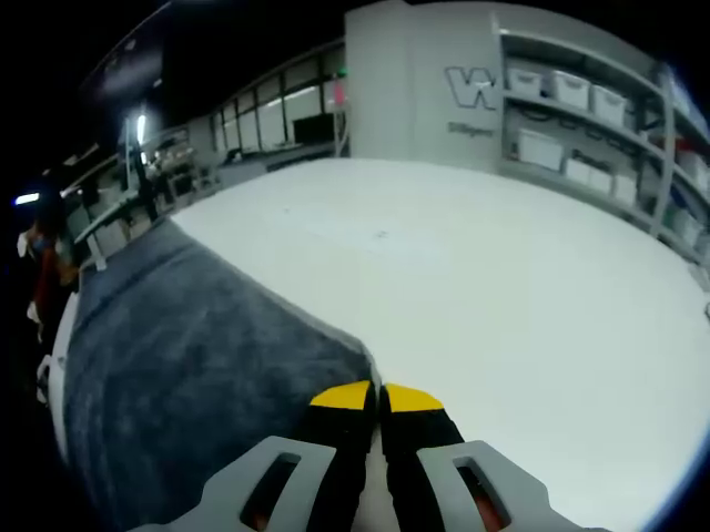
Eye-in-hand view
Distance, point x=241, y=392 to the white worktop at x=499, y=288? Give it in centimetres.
Around 21.4 cm.
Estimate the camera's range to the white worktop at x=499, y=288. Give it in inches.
Around 7.5 in.
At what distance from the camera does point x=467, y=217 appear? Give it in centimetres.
Around 32.3 cm.
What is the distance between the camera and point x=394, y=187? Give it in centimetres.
Around 46.5 cm.
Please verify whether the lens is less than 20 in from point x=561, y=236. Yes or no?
Yes.
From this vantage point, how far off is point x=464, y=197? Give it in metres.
Around 0.405 m.
